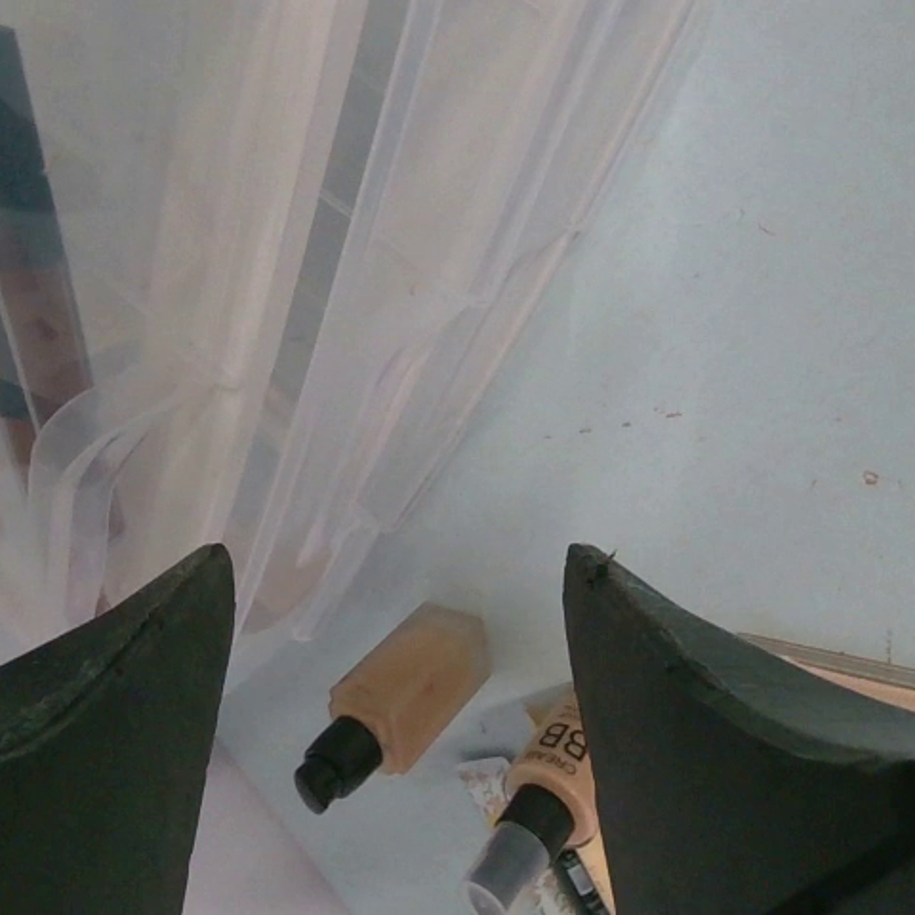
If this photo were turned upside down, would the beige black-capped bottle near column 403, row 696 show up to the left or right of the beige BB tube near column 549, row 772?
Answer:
right
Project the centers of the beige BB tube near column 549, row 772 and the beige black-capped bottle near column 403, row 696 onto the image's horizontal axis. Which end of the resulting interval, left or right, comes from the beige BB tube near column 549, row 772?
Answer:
right
